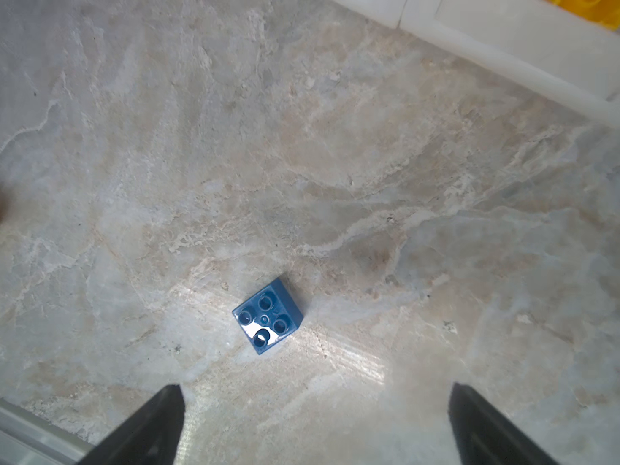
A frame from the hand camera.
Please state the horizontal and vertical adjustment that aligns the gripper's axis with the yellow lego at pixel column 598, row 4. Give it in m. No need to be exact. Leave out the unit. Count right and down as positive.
+0.14, -0.12

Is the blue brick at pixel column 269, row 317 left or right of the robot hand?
left

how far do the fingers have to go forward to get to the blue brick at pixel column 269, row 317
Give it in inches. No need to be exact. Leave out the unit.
3

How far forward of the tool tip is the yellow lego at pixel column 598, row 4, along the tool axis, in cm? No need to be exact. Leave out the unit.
11

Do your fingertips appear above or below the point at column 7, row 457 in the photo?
above

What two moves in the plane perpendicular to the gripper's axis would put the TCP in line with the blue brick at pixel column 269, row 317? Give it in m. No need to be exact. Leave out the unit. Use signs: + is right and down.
-0.03, +0.03

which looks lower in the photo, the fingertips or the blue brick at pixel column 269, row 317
the fingertips

